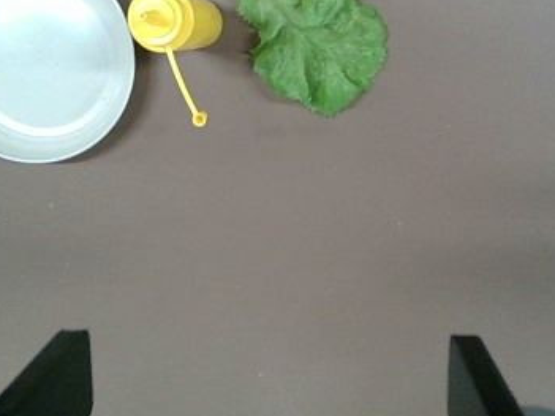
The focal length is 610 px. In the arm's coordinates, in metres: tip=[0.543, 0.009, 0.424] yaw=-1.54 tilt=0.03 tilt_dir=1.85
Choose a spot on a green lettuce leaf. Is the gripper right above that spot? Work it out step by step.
Green lettuce leaf: pixel (320, 51)
Spot straight below the gripper: (314, 132)
Gap right in the image ≈ 0.006 m
Gap up in the image ≈ 0.078 m
Image right, in the arm's axes = (cos(yaw), sin(yaw)) = (cos(-1.54), sin(-1.54)) = (0.031, -1.000)
Image up, in the arm's axes = (-sin(yaw), cos(yaw)) = (1.000, 0.031)
Move = gap right * image right + gap up * image up = 0.006 * (0.031, -1.000) + 0.078 * (1.000, 0.031) = (0.078, -0.004) m
New position = tip + move = (0.543, 0.009) + (0.078, -0.004) = (0.621, 0.005) m
Length of the move = sqrt(0.078^2 + (-0.004)^2) = 0.078 m
Lined up (within 0.02 m)? 0.078 >= 0.02, so no
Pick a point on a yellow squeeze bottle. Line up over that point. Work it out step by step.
Yellow squeeze bottle: pixel (173, 19)
Spot straight below the gripper: (314, 132)
Gap right in the image ≈ -0.094 m
Gap up in the image ≈ 0.101 m
Image right, in the arm's axes = (cos(yaw), sin(yaw)) = (cos(-1.54), sin(-1.54)) = (0.031, -1.000)
Image up, in the arm's axes = (-sin(yaw), cos(yaw)) = (1.000, 0.031)
Move = gap right * image right + gap up * image up = -0.094 * (0.031, -1.000) + 0.101 * (1.000, 0.031) = (0.098, 0.097) m
New position = tip + move = (0.543, 0.009) + (0.098, 0.097) = (0.641, 0.106) m
Length of the move = sqrt(0.098^2 + 0.097^2) = 0.138 m
Lined up to begin with (within 0.02 m)? 0.138 >= 0.02, so no
